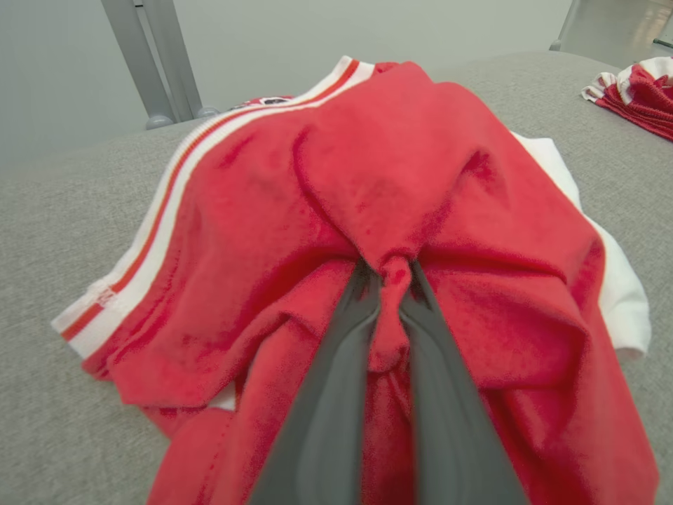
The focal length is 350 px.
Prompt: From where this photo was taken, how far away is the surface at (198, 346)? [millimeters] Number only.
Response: 107

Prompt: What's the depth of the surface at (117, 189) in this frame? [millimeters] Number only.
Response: 208

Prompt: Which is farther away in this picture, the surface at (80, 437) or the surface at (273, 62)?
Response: surface at (273, 62)

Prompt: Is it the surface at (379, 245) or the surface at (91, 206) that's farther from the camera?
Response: surface at (91, 206)

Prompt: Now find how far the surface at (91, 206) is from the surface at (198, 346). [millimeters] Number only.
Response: 140

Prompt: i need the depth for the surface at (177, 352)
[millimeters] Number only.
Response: 109

